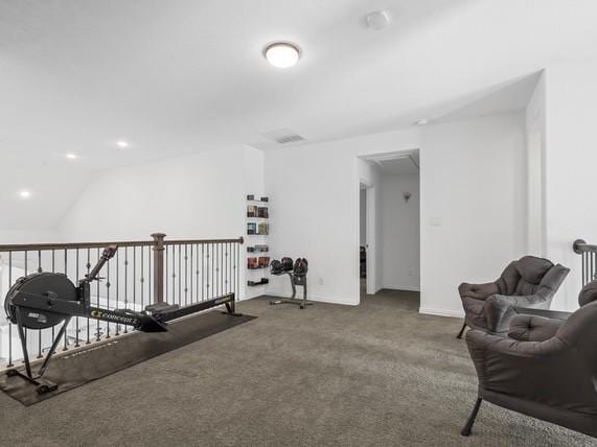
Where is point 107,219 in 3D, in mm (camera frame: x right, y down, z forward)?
(-4625, -90, 7548)

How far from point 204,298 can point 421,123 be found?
15.4 feet

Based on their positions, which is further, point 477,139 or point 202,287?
point 202,287

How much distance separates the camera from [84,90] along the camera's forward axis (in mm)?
3356

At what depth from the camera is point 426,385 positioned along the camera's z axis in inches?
92.2

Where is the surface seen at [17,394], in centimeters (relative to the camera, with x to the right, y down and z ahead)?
(-200, 121, 222)

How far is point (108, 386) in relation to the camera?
7.70ft

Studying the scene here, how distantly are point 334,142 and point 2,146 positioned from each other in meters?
5.75

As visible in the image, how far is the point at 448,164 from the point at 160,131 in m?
4.28

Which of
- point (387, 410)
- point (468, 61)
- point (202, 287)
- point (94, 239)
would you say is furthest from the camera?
point (94, 239)

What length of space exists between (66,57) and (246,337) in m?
3.17

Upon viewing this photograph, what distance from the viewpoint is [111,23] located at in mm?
2288

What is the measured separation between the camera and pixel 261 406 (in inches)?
81.8

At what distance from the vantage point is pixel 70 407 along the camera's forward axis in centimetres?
206

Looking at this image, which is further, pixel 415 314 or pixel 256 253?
pixel 256 253

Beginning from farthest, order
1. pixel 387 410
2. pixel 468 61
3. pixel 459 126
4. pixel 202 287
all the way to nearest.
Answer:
1. pixel 202 287
2. pixel 459 126
3. pixel 468 61
4. pixel 387 410

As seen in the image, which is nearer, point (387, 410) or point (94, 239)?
point (387, 410)

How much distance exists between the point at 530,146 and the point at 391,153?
1.76m

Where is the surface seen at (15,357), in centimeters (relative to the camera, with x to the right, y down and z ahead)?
(-735, 348, 811)

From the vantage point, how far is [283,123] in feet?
14.7

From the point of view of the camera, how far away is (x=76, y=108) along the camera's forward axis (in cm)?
385

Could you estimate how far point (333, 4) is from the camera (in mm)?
2104

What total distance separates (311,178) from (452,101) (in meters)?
2.51
